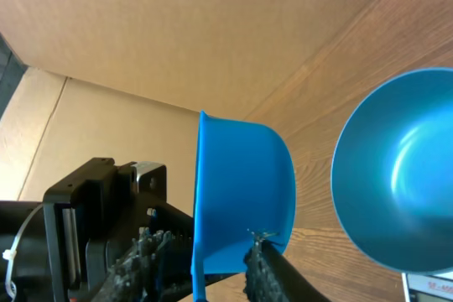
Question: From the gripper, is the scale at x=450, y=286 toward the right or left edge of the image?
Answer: right

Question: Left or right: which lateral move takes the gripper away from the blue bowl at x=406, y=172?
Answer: left

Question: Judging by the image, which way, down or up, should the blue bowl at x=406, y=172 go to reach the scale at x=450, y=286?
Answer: down

